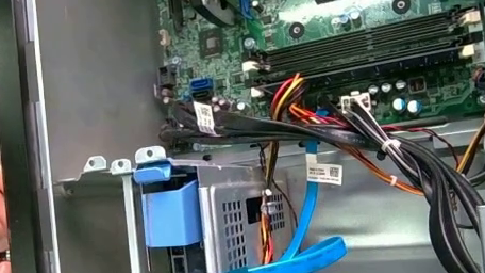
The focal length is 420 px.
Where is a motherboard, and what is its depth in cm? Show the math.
Location: (365, 6)
Opposite edges: (160, 22), (483, 22)
Apparent size = 483 - 160 = 323 px
Physical size ≈ 24.7 cm
Distance = focal length × physical size / apparent size = 420 × 24.7 / 323 = 32.1 cm
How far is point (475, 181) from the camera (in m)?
0.24
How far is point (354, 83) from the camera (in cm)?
29.5
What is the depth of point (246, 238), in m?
0.25
